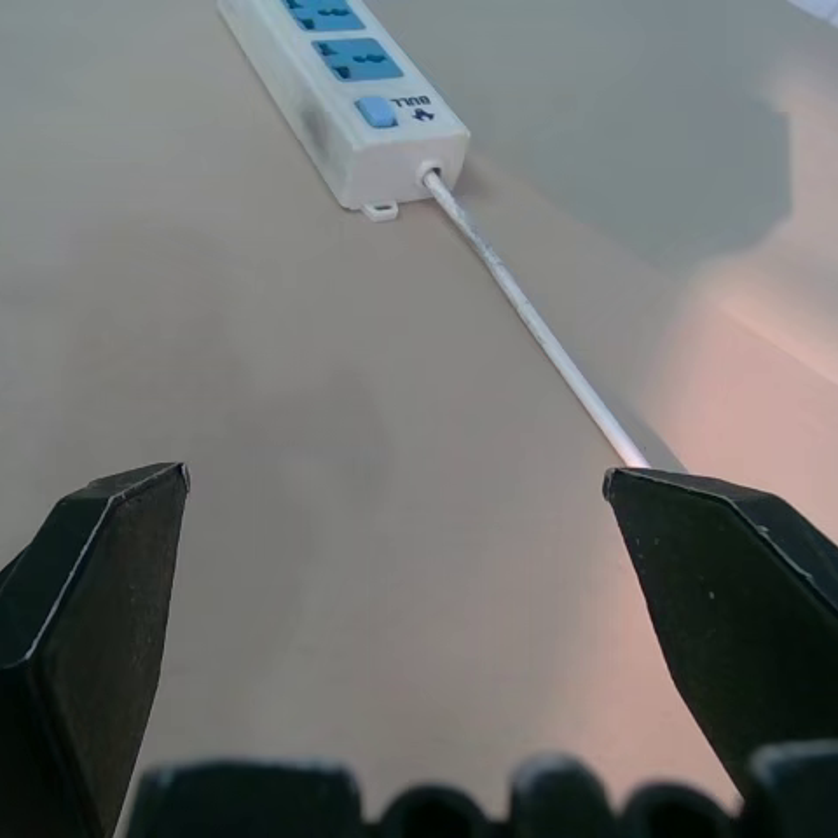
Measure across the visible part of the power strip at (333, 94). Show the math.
Actual size ≈ 6.3 cm
Edge pixels: (288, 123), (401, 51)
Apparent size = √((401 − 288)² + (123 − 51)²) = 134 px
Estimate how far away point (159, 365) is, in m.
0.245
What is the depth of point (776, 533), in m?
0.070
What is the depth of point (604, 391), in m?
0.287
